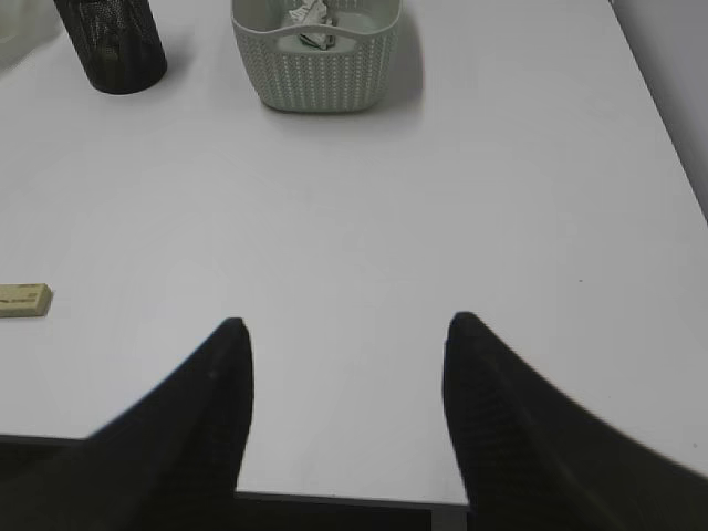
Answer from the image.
The forward distance from the fingertips along the tool axis to the basket at (299,77) is 38.8 centimeters.
To line up with the basket at (299,77), the gripper must shift left.
In the gripper frame, the vertical correction needed to align with the basket at (299,77) is 1.1 centimeters up.
